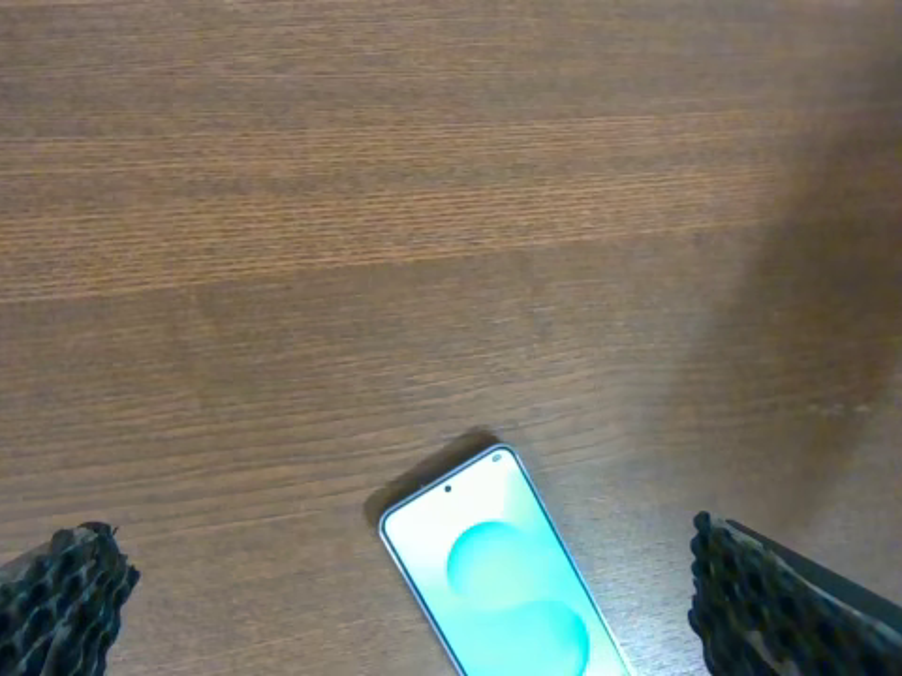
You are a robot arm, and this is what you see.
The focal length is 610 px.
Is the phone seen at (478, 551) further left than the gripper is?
no
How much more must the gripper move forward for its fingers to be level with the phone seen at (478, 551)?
13.2 centimetres
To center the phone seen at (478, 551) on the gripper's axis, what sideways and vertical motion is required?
right 2.9 centimetres, down 13.2 centimetres
